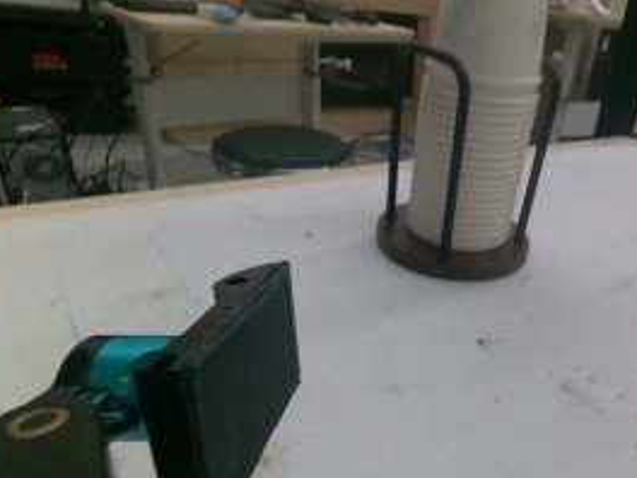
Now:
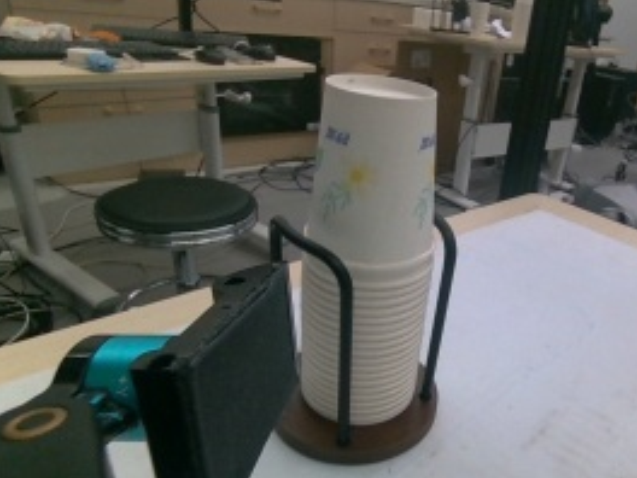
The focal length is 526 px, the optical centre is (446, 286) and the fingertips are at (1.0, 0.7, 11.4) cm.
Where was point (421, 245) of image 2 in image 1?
[531, 67]
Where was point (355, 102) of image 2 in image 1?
out of view
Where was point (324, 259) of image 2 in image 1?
[448, 62]
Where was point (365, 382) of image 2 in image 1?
[469, 204]
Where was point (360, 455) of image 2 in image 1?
[457, 274]
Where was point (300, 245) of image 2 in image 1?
[427, 53]
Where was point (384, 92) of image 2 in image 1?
out of view
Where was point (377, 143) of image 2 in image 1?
out of view
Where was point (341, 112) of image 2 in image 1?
out of view
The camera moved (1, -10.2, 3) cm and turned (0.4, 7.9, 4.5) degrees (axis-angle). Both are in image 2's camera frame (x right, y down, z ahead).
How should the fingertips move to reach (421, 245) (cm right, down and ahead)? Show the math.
In image 1: (531, 67)
Lens distortion: small
With the camera's turn undone = (531, 67) rotated by (-0.4, -7.9, -4.5) degrees = (441, 70)
Disparity in y = 70 - 245 = -175 px
Pixels from centre = 70 - 286 = -216 px
Depth = (focal length * move down - pixels from centre * move ahead) / disparity = (526 * (-10.2) - (-216) * 3) / (-175) = (-5365.2 - (-648)) / (-175) = -4717.2 / (-175) = 27.0 cm
Right of the camera = (x - centre x) * depth / focal length = (421 - 446) * 27.0 / 526 = -1.3 cm
Down from the camera = (y - centre y) * depth / focal length = (245 - 286) * 27.0 / 526 = -2.1 cm
From the fingertips = (right, down, depth) - fingertips = (-1.3, -2.1, 27.0) - (1.0, 0.7, 11.4) = (-2.3, -2.8, 15.6) cm
Between the fingers? no
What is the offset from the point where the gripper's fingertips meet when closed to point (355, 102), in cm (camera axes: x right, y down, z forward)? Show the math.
In image 1: out of view, so can't triangulate
Depth by eye ≈ 22.8 cm
Right of the camera = (x - centre x) * depth / focal length = (355 - 446) * 22.8 / 526 = -3.9 cm
Down from the camera = (y - centre y) * depth / focal length = (102 - 286) * 22.8 / 526 = -8.0 cm
From the fingertips = (right, down, depth) - fingertips = (-3.9, -8.0, 22.8) - (1.0, 0.7, 11.4) = (-4.9, -8.7, 11.4) cm
Between the fingers? no
